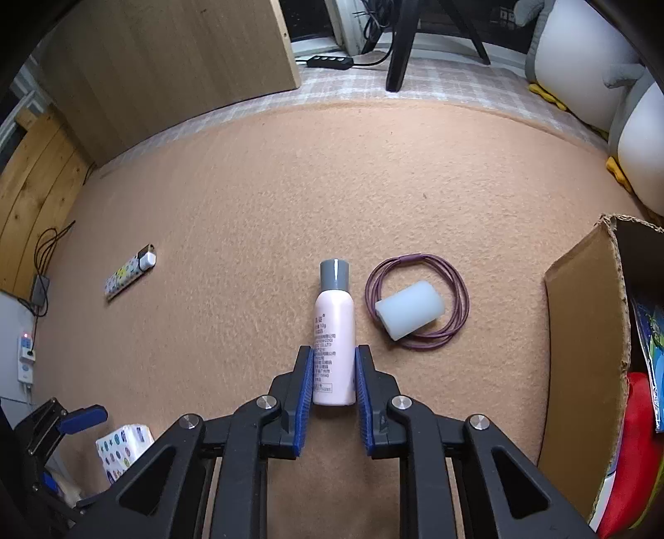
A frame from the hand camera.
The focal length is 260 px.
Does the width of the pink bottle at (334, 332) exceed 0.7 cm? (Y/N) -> Y.
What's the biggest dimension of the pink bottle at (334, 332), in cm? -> 6.7 cm.
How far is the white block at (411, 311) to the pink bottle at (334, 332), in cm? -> 3.7 cm.
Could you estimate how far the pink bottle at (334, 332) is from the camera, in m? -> 0.109 m.
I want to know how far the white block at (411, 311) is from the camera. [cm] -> 11.5 cm.
